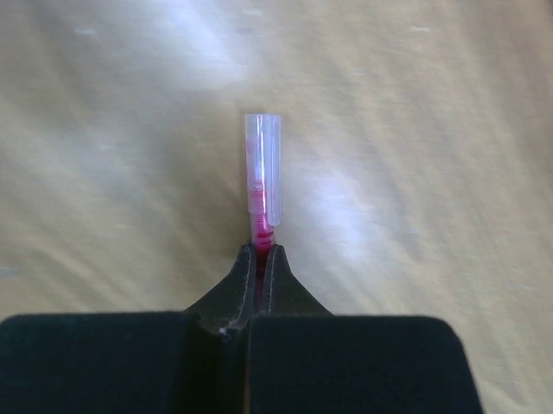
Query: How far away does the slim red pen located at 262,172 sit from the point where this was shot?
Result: That's 14.2 centimeters.
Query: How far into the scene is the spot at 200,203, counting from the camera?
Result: Looks like 14.6 centimeters.
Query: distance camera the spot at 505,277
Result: Roughly 18.4 centimeters.
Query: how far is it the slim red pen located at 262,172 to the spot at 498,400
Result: Just about 21.0 centimeters.
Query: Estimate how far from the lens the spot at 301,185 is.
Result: Depth: 15.1 centimeters.
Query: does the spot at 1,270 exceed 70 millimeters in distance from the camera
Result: yes
